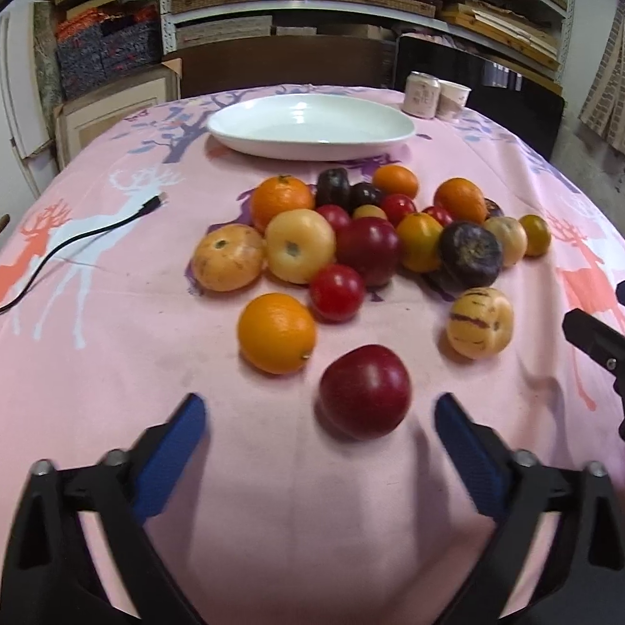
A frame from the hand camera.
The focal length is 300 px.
In this image, which is closer: the red plum at (364, 390) or the white oval plate at (311, 124)?
a. the white oval plate
b. the red plum
b
depth of the yellow striped melon at (480, 321)
a. 3 inches
b. 10 inches
c. 5 inches
c
For a 4 inches opening, is the red plum at (364, 390) narrow enough?
a. Yes
b. No
a
how far is the white oval plate at (311, 124) from the yellow striped melon at (480, 321) in real life
a. 8 inches
b. 4 inches
c. 14 inches
c
